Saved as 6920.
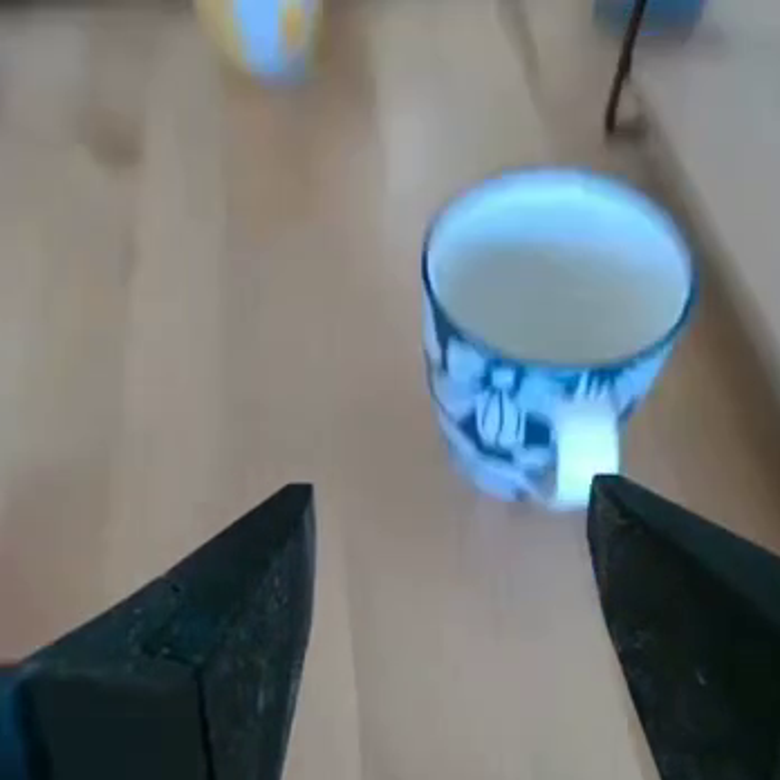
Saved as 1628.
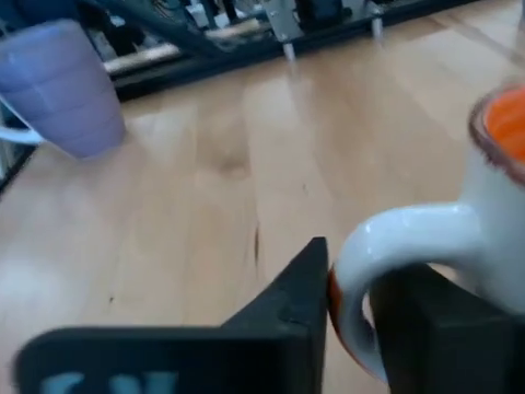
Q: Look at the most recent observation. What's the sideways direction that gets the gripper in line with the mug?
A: Left.
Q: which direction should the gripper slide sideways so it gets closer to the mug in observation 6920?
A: Right.
